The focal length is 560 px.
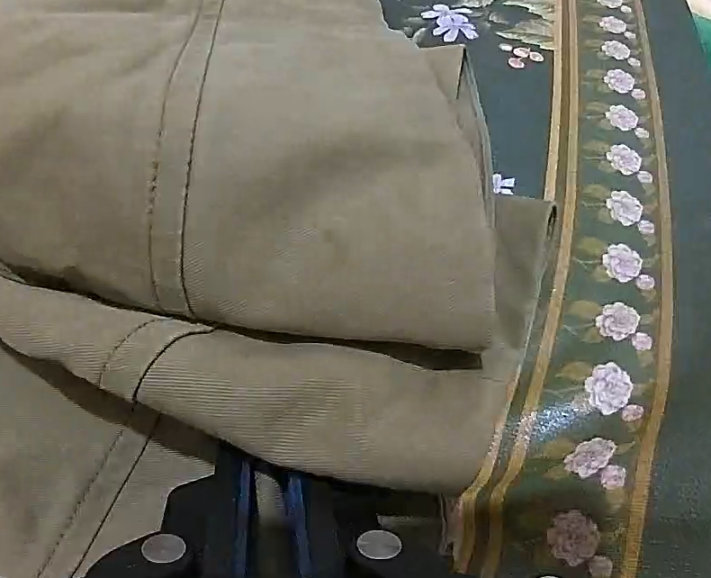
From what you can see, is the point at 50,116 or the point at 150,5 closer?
the point at 50,116

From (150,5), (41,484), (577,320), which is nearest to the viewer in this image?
(41,484)

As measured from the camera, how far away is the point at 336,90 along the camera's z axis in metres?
0.112

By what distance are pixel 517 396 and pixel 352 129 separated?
0.203 feet

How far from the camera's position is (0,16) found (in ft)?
0.398

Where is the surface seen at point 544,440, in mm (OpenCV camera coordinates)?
(38, 29, 102)

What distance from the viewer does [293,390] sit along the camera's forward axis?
3.74 inches

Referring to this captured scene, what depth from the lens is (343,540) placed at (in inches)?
3.23

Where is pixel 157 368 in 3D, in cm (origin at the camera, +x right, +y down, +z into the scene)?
(-3.6, 1.5, 9.6)

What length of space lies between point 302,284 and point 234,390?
0.022 metres

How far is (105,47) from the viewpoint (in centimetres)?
11.1

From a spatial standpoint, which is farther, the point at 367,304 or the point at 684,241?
the point at 684,241

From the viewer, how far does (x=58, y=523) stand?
8.9 centimetres

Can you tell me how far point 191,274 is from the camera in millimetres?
97

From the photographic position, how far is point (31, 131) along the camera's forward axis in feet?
0.322

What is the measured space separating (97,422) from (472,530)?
0.078 m

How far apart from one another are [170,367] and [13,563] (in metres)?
0.051
